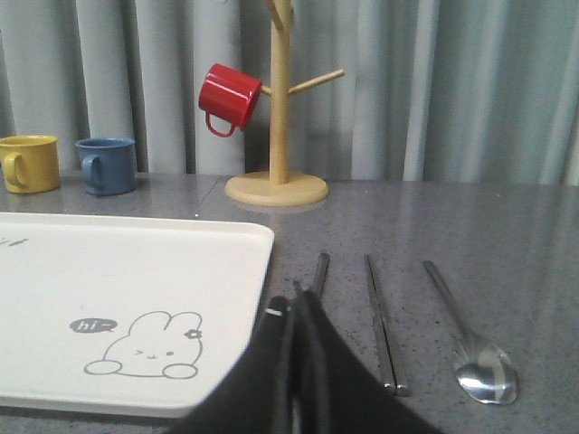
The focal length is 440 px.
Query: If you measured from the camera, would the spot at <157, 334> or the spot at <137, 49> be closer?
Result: The spot at <157, 334> is closest.
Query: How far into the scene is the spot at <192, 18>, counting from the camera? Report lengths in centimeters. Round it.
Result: Maybe 68 centimetres.
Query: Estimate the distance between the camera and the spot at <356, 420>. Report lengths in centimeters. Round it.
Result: About 6 centimetres.
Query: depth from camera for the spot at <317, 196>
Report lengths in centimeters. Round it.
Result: Somewhere near 60 centimetres.
